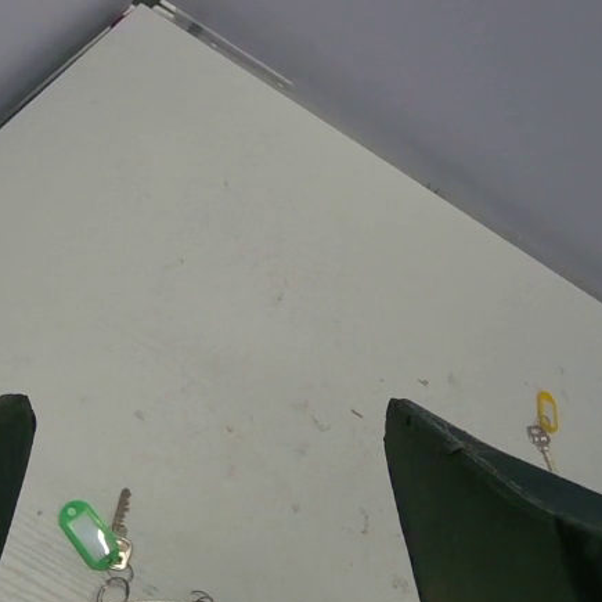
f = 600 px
sideways offset the green-tagged key vs gripper
Answer in a sentence.
The lateral shift required before the jaws line up with the green-tagged key is 8.4 centimetres to the left.
If the gripper moves 9 centimetres in the direction it points, is it still short of the green-tagged key, or not? Reply YES or NO.
NO
